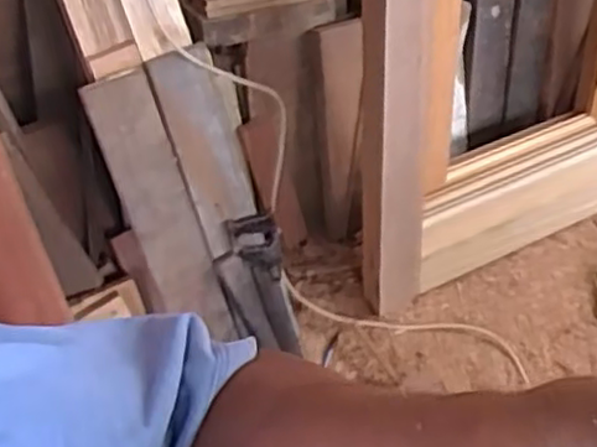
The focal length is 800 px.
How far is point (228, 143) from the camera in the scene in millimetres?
1402

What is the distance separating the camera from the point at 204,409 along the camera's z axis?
0.372 metres

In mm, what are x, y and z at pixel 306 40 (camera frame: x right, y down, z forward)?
(17, -386, 1648)

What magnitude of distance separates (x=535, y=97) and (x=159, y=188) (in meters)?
0.941

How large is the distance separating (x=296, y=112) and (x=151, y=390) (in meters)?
1.389

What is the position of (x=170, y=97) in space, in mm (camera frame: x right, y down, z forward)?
(-217, -216, 1351)

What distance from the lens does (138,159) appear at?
1401 millimetres

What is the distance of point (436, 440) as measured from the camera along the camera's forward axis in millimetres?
254

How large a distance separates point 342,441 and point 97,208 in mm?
1326

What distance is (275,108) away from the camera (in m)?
1.665

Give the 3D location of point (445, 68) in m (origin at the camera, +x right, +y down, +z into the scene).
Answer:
(0.277, -0.293, 1.480)

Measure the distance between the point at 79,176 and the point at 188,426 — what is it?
1.229 metres

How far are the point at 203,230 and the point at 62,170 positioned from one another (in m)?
0.308

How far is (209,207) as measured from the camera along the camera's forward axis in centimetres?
143.1

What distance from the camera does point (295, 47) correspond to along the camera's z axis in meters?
1.654

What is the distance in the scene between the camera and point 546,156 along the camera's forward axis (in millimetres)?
1681

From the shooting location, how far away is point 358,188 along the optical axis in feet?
5.871
